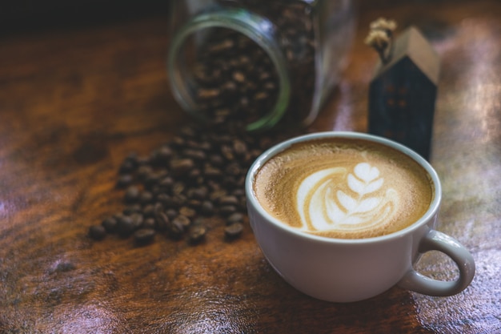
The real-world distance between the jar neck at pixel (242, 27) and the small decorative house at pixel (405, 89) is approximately 5 inches.
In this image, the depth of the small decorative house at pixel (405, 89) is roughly 23 inches.
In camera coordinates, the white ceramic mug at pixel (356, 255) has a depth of 17 inches.
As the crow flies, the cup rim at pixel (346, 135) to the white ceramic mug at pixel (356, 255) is 4 inches.
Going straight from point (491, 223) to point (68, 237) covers 10 inches.
